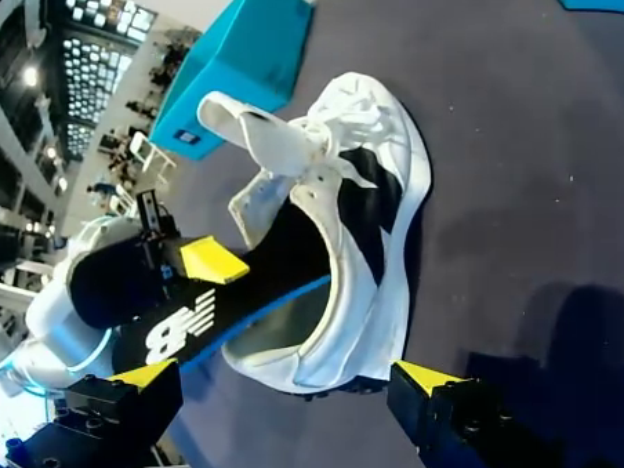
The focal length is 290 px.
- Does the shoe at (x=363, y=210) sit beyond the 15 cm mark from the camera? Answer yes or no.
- Yes.
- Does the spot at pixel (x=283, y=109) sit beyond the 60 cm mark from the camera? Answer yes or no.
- No.
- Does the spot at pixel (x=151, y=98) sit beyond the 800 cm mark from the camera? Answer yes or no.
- No.
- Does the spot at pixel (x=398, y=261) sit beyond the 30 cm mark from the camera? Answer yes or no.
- No.
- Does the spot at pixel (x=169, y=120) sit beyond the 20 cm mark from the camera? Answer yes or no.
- Yes.
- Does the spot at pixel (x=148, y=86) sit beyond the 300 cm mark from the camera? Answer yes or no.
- Yes.
